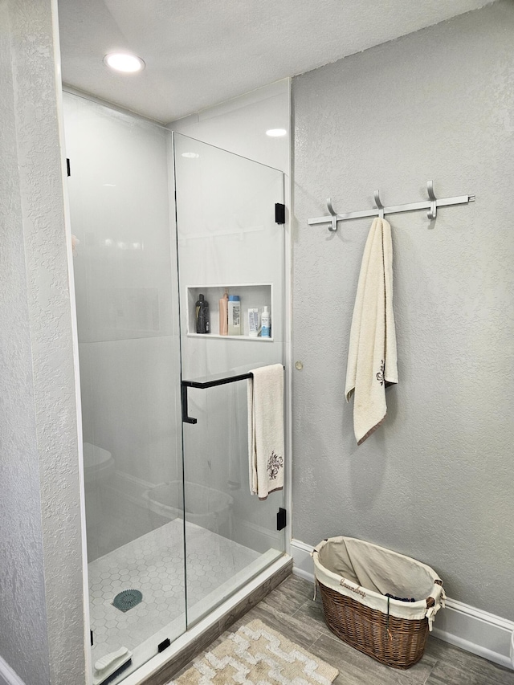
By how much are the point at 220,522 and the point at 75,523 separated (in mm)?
730

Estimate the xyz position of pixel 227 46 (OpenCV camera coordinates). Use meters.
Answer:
(-0.11, -1.12, 1.67)

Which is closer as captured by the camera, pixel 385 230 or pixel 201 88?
pixel 385 230

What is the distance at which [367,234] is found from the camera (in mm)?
1812

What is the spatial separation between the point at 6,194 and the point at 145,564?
52.8 inches

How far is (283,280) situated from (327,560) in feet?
4.14

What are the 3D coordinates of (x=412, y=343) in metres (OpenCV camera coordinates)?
(0.61, 0.00, 1.73)

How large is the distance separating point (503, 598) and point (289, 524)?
3.08 ft

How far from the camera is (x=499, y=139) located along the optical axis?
1.50m

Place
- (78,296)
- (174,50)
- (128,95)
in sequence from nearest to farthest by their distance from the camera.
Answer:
(78,296) → (174,50) → (128,95)

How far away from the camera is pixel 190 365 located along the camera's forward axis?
5.51 ft

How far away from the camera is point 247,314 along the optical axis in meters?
1.97

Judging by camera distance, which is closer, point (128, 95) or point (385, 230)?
point (385, 230)

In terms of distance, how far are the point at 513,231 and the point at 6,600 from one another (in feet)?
6.82

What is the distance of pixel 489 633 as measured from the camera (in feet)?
5.32

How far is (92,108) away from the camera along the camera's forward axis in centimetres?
140

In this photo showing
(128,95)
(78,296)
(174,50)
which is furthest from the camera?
(128,95)

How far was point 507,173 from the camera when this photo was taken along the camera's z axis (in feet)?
4.89

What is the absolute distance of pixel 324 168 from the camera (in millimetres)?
1910

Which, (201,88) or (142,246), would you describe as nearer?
(142,246)

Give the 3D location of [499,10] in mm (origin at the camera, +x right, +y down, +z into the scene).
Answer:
(798, -1089, 1451)

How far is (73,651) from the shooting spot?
132 cm

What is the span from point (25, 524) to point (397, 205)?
1.68m
